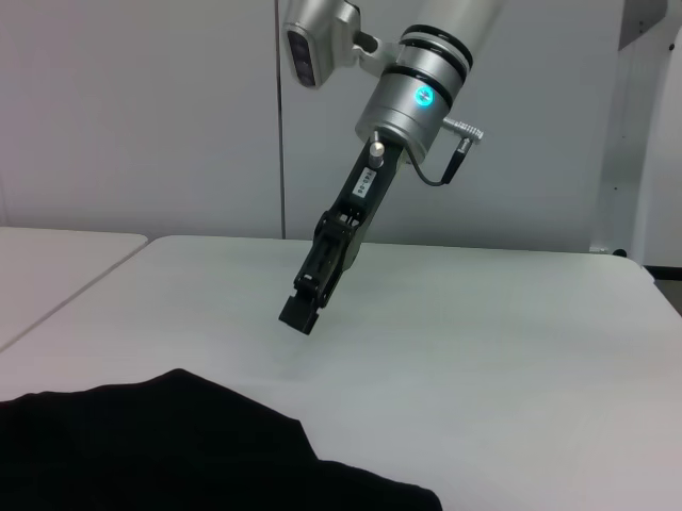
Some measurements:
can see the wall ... Yes.
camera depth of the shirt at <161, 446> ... 39.3cm.
